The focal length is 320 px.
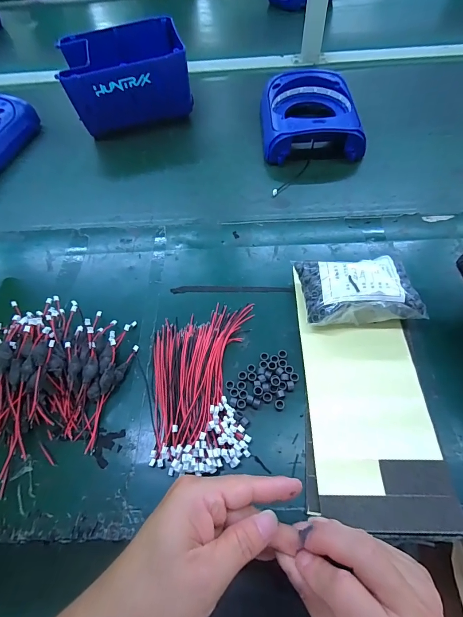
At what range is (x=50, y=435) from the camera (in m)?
0.333

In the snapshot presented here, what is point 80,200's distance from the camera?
1.826 feet

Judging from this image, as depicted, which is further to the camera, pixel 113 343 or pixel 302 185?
pixel 302 185

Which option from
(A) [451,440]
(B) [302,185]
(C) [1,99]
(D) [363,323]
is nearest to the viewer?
(A) [451,440]

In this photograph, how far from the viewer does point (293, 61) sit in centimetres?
72.9

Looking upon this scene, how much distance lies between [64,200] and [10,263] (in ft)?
0.494

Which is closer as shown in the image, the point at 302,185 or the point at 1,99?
the point at 302,185

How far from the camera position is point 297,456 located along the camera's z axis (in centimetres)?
32.1

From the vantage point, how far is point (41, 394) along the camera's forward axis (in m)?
0.343

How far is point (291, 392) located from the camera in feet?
1.160

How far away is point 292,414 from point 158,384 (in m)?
0.151

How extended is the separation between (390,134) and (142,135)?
0.481 m

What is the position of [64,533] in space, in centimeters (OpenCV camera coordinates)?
(-15.2, 20.5, 29.5)

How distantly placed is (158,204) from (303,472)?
437mm

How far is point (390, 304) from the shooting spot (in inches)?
14.01

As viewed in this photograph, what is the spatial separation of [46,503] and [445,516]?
0.362m

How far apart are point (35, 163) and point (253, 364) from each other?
1.864ft

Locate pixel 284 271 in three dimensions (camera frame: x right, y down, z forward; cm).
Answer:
(7.3, -5.1, 44.3)

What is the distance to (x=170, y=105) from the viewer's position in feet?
1.944

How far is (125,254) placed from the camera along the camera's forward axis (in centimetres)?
47.7

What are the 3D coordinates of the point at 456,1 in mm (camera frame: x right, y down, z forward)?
(744, -1016, 1075)

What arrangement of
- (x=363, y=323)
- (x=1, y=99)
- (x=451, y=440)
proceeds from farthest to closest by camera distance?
(x=1, y=99) → (x=363, y=323) → (x=451, y=440)
